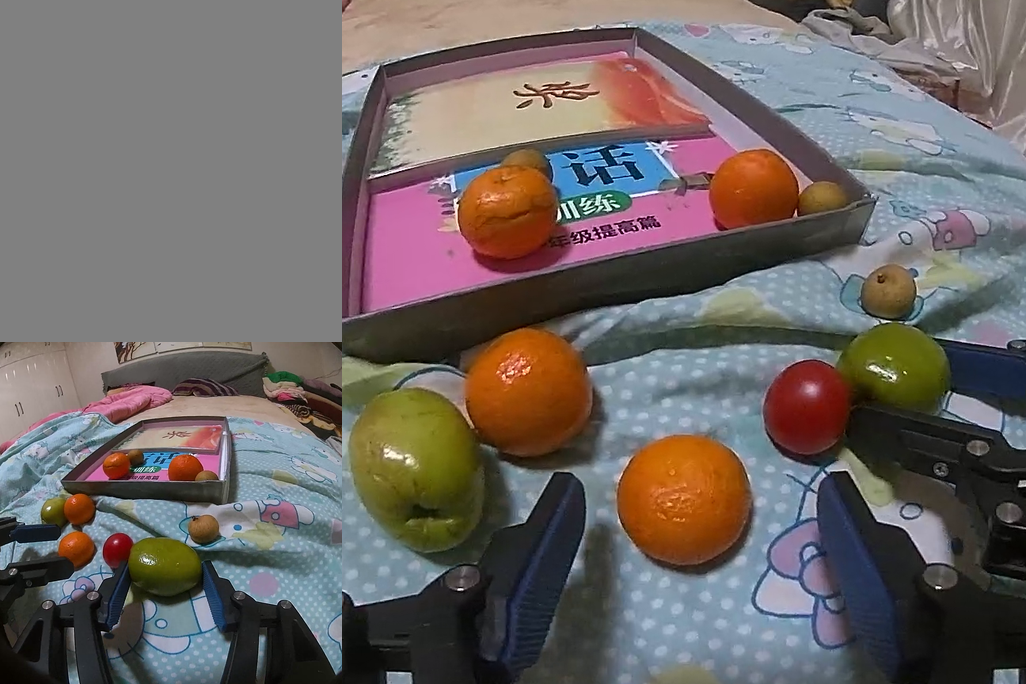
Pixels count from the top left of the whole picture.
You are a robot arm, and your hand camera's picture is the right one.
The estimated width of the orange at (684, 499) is 3.7 centimeters.
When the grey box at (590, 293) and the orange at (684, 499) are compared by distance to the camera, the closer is the orange.
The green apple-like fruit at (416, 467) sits 10.3 centimeters from the camera.
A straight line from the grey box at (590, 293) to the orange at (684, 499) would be 7.6 centimeters long.
